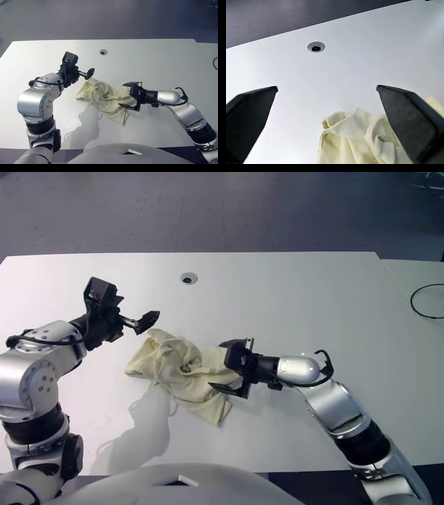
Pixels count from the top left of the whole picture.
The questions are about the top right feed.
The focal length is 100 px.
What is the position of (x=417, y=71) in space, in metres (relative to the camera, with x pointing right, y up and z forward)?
(0.244, 0.047, 0.305)

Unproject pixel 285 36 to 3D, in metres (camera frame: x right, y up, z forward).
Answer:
(-0.194, 0.196, 0.403)

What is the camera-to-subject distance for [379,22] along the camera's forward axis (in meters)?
0.46

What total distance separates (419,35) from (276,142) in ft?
1.93

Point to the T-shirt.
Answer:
[362, 137]

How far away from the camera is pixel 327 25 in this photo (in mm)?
443

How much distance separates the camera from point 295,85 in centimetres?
28.6

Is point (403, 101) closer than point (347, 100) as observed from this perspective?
Yes

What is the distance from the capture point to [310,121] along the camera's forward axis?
0.23m

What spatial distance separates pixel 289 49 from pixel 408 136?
0.40m

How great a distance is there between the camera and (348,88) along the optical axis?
279 millimetres

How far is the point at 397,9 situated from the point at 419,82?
17.86 inches

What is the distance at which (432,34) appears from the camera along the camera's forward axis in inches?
16.04

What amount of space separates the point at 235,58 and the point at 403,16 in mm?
712

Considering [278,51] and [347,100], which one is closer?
[347,100]

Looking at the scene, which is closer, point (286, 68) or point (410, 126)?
point (410, 126)

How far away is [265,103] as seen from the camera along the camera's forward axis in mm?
85

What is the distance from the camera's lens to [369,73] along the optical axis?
307 millimetres
